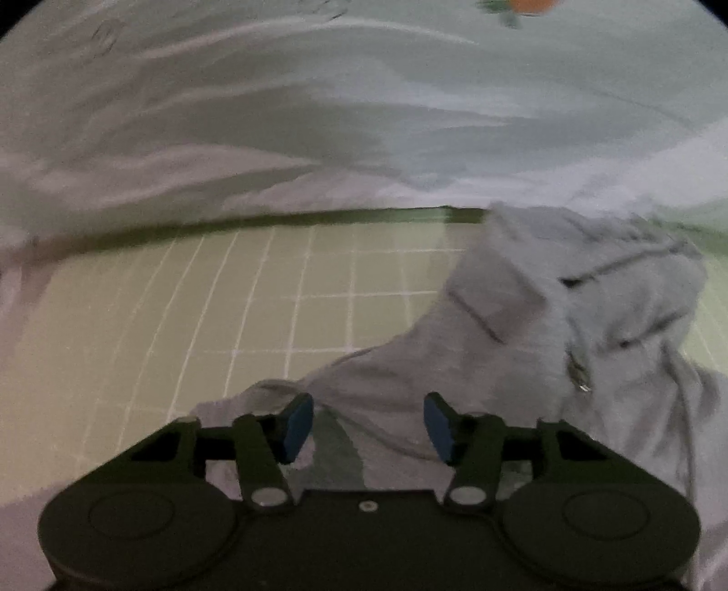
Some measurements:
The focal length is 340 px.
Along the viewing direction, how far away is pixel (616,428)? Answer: About 6.1 in.
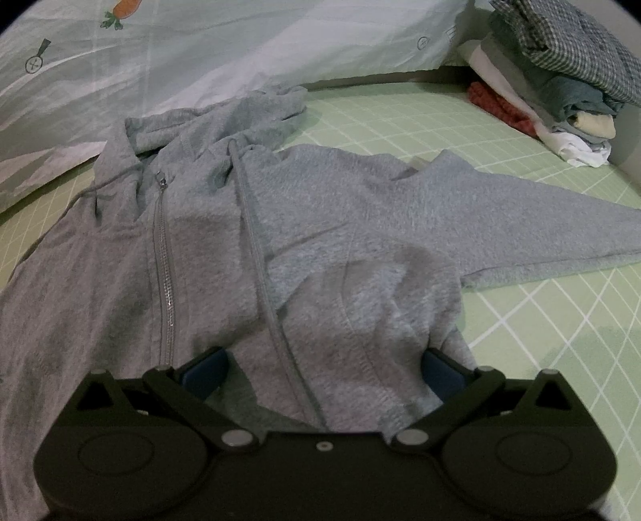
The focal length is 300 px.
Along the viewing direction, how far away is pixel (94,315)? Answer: About 6.0 in.
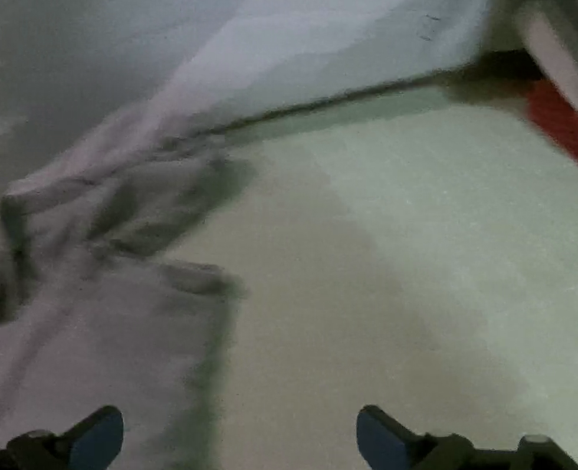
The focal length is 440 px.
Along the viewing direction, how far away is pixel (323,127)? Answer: About 18.7 in.
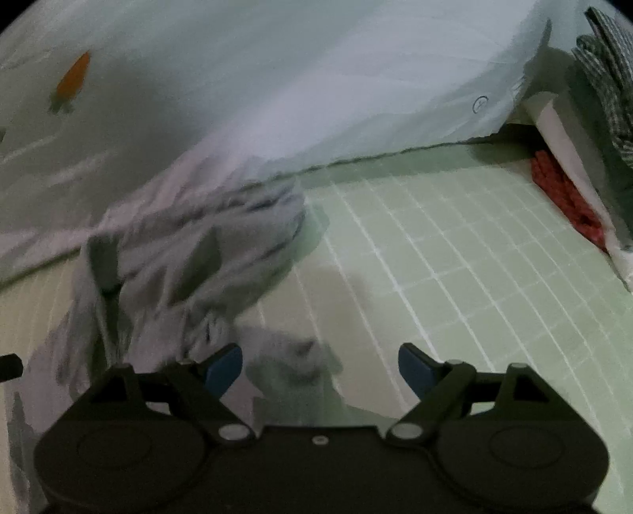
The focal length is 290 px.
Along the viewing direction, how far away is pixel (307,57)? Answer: About 8.7 in.
